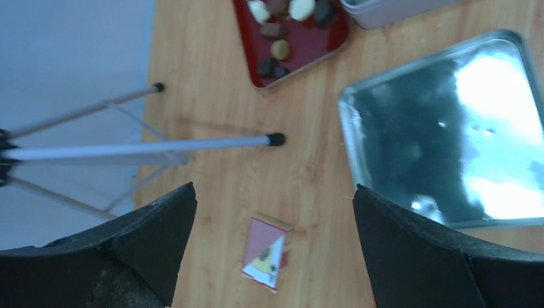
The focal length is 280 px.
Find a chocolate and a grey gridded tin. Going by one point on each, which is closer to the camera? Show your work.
Chocolate: at (272, 30), depth ≈ 40.1 cm
Grey gridded tin: at (441, 118), depth ≈ 29.6 cm
Comparison: 29.6 < 40.1
Closer: grey gridded tin
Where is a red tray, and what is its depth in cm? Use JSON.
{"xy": [316, 43], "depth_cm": 37.8}
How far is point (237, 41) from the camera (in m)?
0.463
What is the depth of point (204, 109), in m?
0.502
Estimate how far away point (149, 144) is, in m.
0.324
